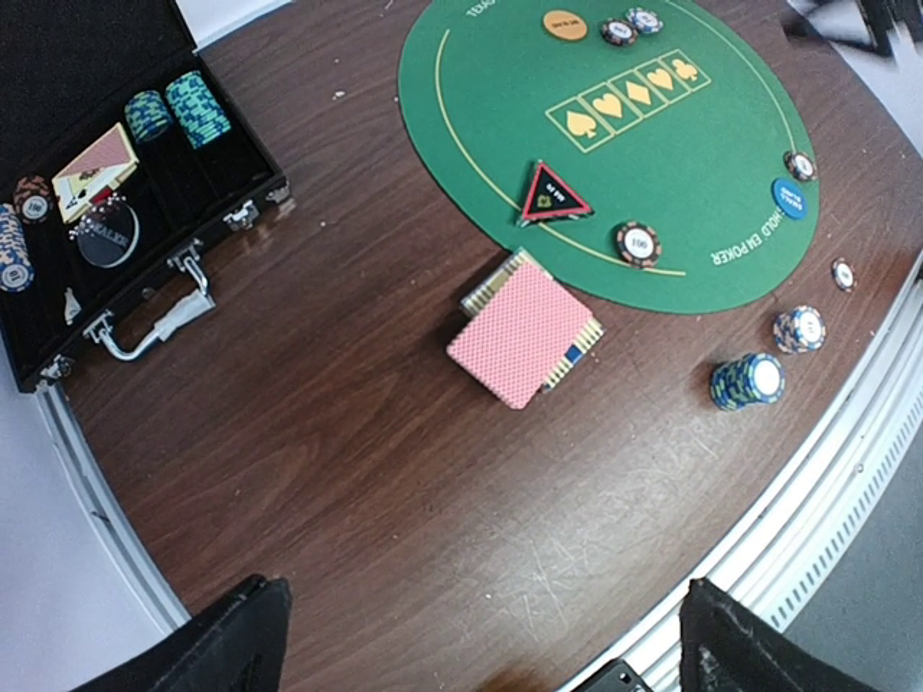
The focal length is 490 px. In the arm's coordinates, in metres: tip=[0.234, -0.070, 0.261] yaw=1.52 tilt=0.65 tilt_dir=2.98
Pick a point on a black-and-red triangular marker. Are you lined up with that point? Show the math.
Black-and-red triangular marker: pixel (553, 201)
Going straight down, the gripper lands at: (447, 510)
Offset right in the picture: about 0.081 m
Offset up in the picture: about 0.244 m
Picture right, in the arm's axes = (cos(yaw), sin(yaw)) = (cos(1.52), sin(1.52)) = (0.051, 0.999)
Picture up, in the arm's axes = (-sin(yaw), cos(yaw)) = (-0.999, 0.051)
Move = offset right * picture right + offset up * picture up = 0.081 * (0.051, 0.999) + 0.244 * (-0.999, 0.051) = (-0.240, 0.093) m
Goal = tip + move = (0.234, -0.070) + (-0.240, 0.093) = (-0.006, 0.023) m
Distance to move = sqrt((-0.240)^2 + 0.093^2) = 0.257 m
Lined up (within 0.02 m)? 0.257 >= 0.02, so no
